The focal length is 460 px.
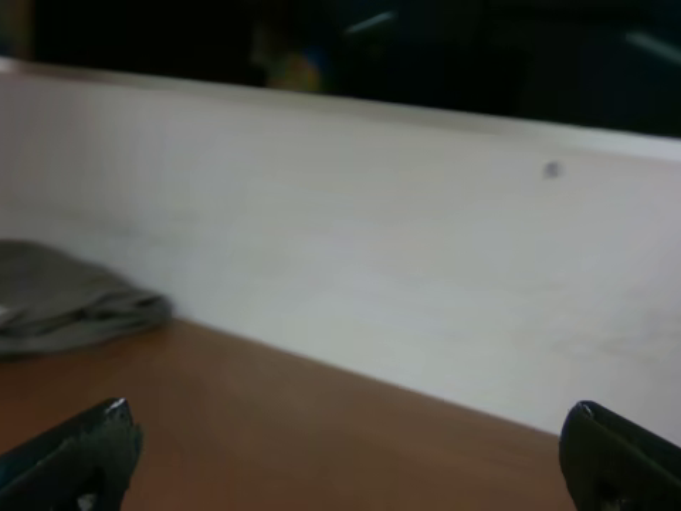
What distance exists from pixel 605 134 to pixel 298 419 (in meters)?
0.49

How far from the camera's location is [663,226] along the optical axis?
0.52 m

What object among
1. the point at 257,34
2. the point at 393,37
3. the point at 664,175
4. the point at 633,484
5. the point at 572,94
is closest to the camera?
the point at 633,484

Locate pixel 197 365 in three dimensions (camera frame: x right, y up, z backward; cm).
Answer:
(-19.6, -15.2, -63.8)

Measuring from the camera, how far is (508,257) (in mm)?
591

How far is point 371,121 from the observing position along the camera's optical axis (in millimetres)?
630

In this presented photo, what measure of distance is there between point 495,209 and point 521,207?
3.1 centimetres

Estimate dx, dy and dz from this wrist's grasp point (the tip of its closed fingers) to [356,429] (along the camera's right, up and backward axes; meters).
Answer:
(0.018, -0.171, -0.449)

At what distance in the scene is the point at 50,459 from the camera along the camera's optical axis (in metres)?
0.07

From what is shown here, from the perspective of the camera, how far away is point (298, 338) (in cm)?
71.6

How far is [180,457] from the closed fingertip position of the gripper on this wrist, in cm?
42.0

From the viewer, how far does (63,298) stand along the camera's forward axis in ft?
2.16

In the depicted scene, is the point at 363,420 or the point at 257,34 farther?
the point at 257,34

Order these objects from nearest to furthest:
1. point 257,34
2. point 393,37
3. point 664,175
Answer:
point 664,175 < point 393,37 < point 257,34

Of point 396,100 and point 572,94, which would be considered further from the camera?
point 396,100

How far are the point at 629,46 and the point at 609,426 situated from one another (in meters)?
0.67

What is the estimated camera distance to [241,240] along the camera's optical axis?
28.69 inches

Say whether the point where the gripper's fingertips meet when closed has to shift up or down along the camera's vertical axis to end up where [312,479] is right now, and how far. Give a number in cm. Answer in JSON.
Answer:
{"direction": "down", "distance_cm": 18.3}

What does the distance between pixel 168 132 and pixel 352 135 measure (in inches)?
12.56

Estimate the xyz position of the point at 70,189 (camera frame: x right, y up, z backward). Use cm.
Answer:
(-49.3, 12.1, -84.4)

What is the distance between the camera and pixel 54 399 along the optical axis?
1.666 ft

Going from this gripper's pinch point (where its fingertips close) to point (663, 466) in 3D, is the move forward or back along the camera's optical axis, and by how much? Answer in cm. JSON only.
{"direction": "back", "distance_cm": 2.9}

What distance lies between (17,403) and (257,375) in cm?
27.1

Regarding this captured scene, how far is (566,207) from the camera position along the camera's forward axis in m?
0.56

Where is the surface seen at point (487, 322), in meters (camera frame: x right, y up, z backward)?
(0.196, -0.090, -0.611)

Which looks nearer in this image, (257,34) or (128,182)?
(257,34)

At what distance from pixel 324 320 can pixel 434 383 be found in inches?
7.29
